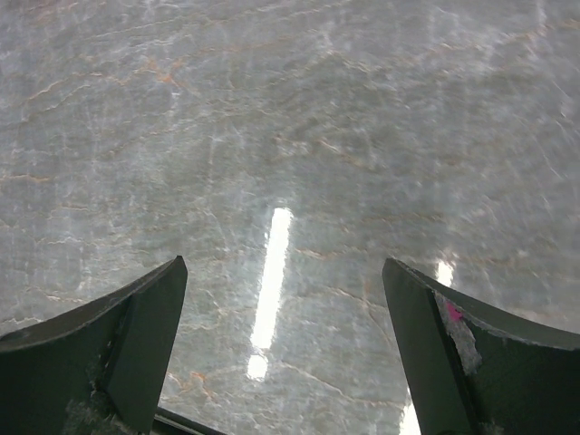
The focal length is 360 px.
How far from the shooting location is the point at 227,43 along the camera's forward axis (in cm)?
31.0

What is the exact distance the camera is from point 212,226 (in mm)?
308

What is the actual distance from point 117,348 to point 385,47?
0.27 meters

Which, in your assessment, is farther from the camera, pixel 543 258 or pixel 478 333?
pixel 543 258

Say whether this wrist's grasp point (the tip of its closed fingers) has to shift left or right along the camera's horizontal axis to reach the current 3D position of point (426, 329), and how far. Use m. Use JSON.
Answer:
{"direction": "right", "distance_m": 0.043}

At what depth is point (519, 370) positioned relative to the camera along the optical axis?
0.06 m

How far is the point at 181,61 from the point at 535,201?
0.31 m

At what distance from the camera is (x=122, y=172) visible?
0.34m

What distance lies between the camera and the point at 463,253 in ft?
0.81

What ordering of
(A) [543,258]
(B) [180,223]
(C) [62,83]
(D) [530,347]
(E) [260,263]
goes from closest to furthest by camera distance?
(D) [530,347] → (A) [543,258] → (E) [260,263] → (B) [180,223] → (C) [62,83]

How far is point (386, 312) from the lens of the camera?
0.26 meters

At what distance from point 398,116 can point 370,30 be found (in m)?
0.07

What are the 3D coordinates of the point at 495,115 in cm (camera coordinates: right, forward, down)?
(14.4, 24.5, -7.2)

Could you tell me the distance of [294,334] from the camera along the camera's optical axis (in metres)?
0.28

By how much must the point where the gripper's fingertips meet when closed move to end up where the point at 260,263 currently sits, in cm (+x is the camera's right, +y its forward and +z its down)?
(-2.1, 14.5, 1.6)

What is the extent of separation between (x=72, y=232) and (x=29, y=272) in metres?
0.07

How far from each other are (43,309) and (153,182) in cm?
18.5

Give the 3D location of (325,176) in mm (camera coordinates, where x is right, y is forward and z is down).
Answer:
(29, 280, -33)

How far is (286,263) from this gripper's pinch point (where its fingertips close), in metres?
0.14

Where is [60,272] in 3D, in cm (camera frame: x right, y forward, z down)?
(-23.3, 35.9, 5.5)

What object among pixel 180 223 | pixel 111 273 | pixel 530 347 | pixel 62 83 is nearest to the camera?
pixel 530 347

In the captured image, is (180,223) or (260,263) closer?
(260,263)

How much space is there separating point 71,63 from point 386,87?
1.055 ft

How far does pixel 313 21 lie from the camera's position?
11.30 inches

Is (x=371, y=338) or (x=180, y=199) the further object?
(x=180, y=199)

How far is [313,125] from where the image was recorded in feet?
0.93

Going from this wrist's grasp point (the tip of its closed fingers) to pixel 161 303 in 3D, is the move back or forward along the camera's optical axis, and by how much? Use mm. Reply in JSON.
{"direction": "back", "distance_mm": 27}
